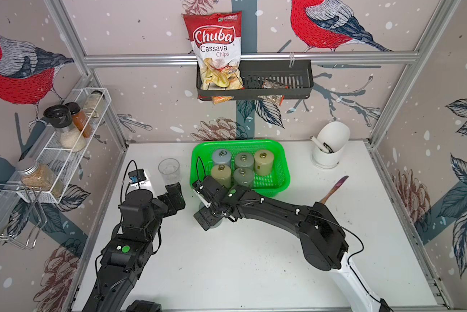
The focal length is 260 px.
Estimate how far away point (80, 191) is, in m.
0.952
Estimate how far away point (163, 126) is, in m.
1.214
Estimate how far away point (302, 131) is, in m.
1.238
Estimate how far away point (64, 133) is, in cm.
74.3
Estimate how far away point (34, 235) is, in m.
0.648
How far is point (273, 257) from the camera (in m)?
0.882
